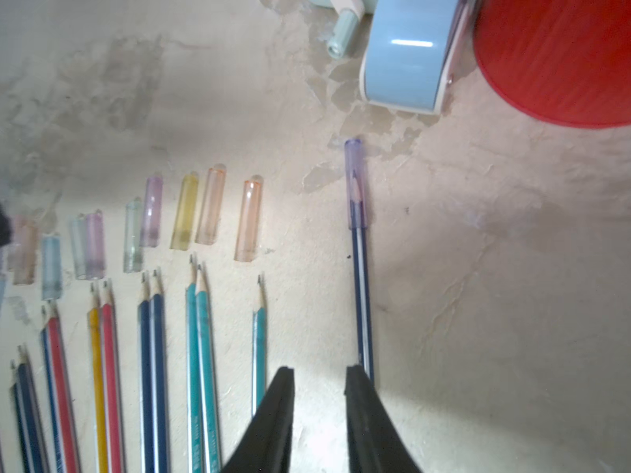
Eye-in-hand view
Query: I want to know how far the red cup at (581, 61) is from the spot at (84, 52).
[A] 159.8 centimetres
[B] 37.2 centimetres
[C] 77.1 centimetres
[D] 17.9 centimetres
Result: [B] 37.2 centimetres
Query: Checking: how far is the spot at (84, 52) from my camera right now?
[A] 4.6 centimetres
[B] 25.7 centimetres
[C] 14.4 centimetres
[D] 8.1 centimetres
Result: [B] 25.7 centimetres
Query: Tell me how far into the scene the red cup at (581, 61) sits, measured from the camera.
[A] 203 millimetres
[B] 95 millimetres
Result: [B] 95 millimetres
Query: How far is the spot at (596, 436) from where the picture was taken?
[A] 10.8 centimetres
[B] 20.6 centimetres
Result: [A] 10.8 centimetres
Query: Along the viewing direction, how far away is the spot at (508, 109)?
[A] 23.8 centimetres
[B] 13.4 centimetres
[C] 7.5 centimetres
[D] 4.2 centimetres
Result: [B] 13.4 centimetres
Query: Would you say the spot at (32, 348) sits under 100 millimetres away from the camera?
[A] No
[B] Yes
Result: [A] No
